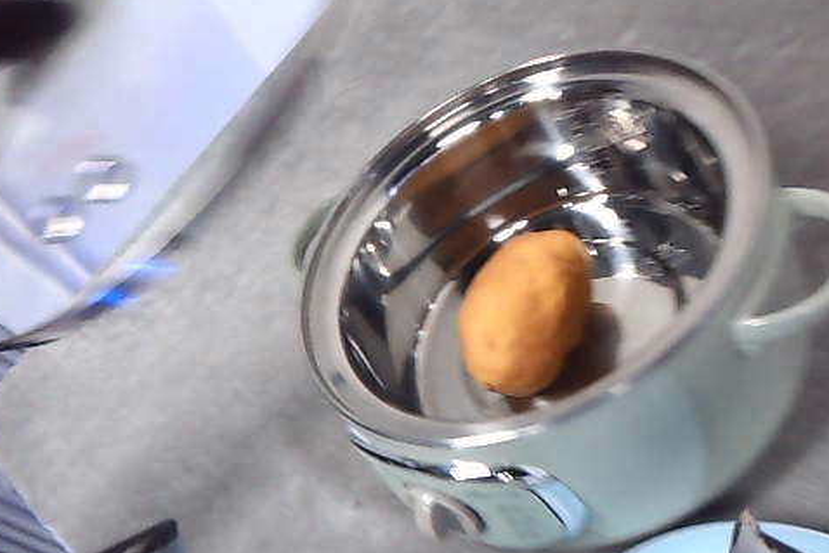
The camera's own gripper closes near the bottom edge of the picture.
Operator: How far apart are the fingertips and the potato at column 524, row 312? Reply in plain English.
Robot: The gap is 26.2 cm.
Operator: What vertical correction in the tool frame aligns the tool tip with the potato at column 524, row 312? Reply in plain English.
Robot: You'd move 3.1 cm down.
